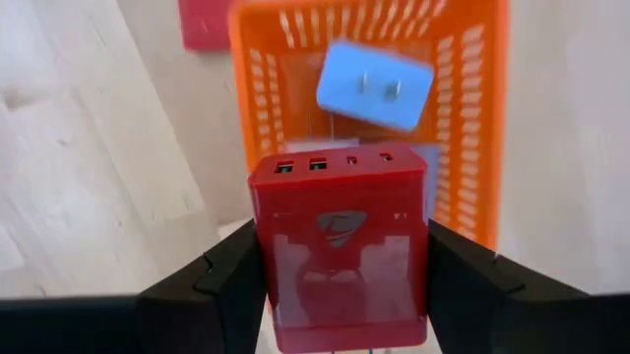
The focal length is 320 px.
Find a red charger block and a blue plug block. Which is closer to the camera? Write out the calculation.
Red charger block: at (339, 245), depth: about 8.1 cm
Blue plug block: at (374, 84), depth: about 13.3 cm
Comparison: 8.1 < 13.3
Closer to the camera: red charger block
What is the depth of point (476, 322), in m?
0.068
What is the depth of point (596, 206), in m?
0.200
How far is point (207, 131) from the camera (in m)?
0.197
